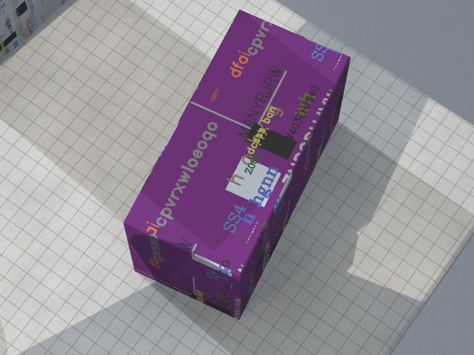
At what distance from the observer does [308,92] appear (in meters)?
0.611

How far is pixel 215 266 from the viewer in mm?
583

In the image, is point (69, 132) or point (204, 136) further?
point (69, 132)

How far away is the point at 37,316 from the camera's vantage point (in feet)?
2.134

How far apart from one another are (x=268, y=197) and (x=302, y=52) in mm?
76

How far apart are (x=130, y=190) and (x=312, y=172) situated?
0.314 ft

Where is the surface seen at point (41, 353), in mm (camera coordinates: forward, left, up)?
(644, 98, -88)

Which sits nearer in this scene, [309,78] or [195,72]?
[309,78]

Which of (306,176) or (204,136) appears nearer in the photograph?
(204,136)

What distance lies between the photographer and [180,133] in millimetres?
603

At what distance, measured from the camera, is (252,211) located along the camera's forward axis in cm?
58.9

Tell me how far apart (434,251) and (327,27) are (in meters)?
1.099

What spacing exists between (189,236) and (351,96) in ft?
0.510

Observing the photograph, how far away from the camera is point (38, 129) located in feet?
2.256

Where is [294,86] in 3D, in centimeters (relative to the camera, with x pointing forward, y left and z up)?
(61.2, -2.7, 4.3)

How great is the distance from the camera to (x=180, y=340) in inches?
25.45

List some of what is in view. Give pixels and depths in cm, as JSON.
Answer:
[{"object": "box", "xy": [237, 163], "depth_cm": 59.8}]

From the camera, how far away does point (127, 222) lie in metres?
0.587
